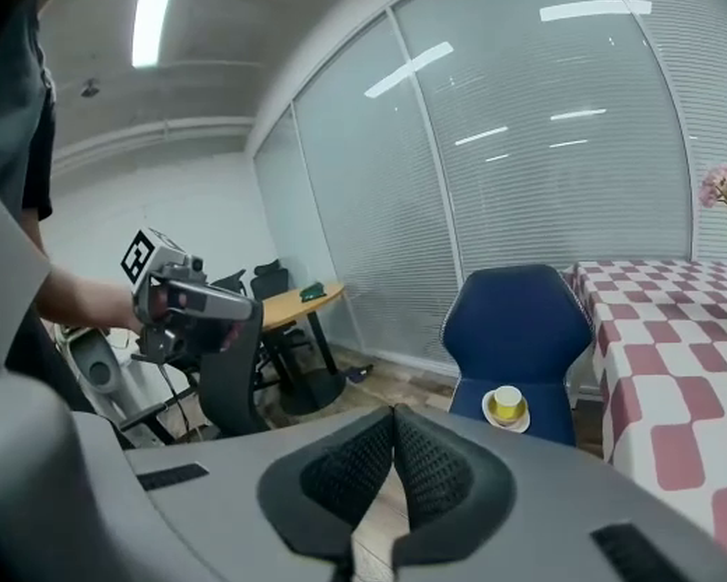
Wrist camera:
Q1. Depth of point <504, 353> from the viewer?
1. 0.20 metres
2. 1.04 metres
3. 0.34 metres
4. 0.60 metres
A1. 4

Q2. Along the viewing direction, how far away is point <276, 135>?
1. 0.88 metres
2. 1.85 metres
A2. 2

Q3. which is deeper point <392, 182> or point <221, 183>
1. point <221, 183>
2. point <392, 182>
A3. 1

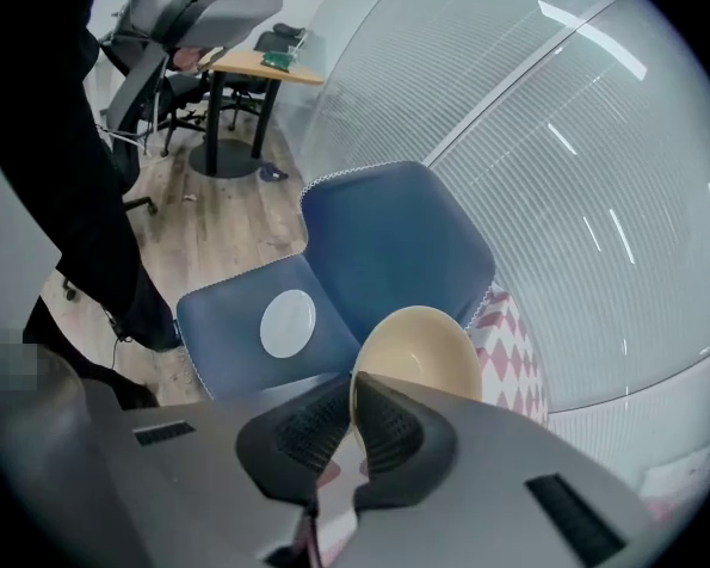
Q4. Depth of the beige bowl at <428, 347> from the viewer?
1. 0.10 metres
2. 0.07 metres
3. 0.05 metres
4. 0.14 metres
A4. 4

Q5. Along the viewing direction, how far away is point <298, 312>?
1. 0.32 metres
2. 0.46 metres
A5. 2

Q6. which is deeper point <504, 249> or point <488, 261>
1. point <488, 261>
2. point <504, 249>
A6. 2

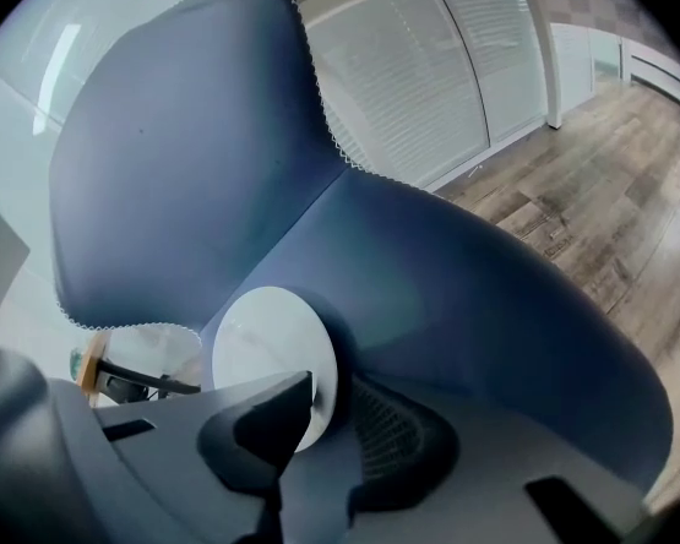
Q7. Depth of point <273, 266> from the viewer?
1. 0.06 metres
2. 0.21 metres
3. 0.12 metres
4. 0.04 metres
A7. 2

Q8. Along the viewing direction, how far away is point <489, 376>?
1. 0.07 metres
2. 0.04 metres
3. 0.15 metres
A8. 1

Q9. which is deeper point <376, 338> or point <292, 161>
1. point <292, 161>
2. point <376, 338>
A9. 1

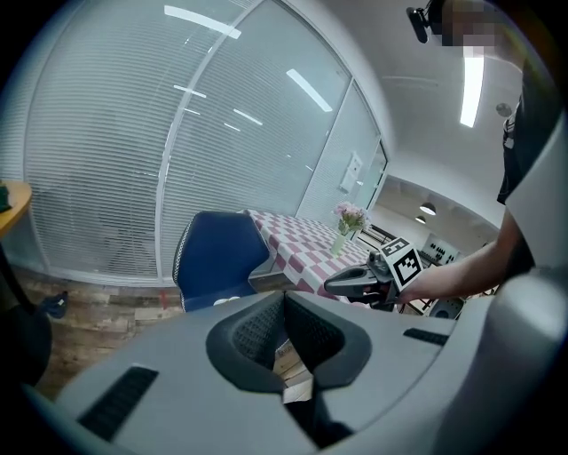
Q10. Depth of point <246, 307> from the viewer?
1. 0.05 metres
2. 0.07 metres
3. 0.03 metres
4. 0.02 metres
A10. 2

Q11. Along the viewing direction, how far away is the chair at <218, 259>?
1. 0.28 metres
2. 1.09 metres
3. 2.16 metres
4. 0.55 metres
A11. 4

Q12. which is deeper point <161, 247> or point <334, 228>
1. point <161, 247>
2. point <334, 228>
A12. 2

